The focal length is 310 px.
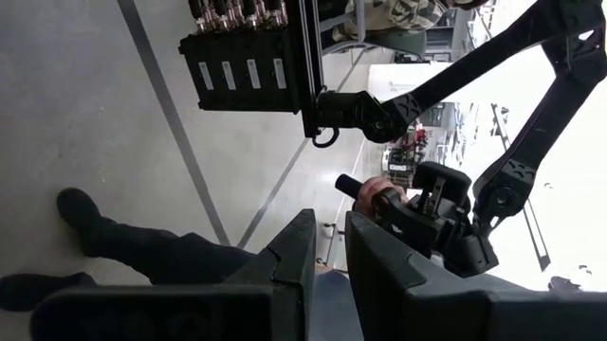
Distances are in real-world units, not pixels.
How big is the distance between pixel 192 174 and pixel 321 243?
235.5 cm

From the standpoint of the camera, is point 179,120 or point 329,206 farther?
point 329,206

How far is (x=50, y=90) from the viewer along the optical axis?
91.5cm

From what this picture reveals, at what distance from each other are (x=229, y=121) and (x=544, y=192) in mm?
4335

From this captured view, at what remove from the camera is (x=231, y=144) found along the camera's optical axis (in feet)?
5.923

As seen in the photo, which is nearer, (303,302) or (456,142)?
(303,302)

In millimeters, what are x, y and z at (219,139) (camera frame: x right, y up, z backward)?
(-473, 183, -1685)

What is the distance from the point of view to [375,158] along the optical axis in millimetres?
5864

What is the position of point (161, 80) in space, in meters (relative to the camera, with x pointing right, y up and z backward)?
(-0.609, 0.390, -1.291)

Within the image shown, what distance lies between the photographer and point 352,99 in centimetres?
47.0

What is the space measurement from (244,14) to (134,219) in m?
1.064

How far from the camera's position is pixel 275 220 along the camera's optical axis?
2416 mm

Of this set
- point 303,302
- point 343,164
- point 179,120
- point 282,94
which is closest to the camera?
point 303,302

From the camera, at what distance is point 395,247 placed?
0.077 meters

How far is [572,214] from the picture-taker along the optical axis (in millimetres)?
3744

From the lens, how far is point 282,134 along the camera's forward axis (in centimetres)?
241.7

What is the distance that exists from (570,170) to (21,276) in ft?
16.906

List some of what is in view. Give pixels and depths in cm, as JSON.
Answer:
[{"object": "black block", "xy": [242, 66], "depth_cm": 45.9}]
